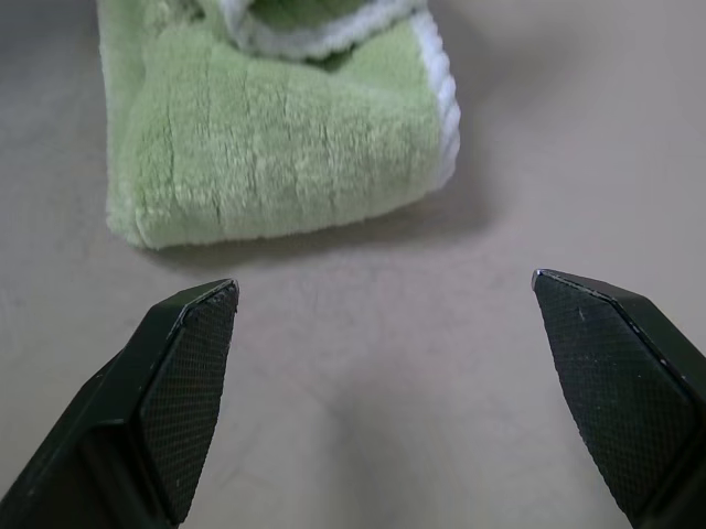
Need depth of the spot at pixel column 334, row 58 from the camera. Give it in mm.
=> 152 mm.
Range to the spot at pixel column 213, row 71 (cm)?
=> 13.7 cm.
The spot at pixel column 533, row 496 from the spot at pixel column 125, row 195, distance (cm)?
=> 15.7 cm.
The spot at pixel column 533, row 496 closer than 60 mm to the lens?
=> No.
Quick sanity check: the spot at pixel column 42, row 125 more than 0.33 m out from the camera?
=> No.
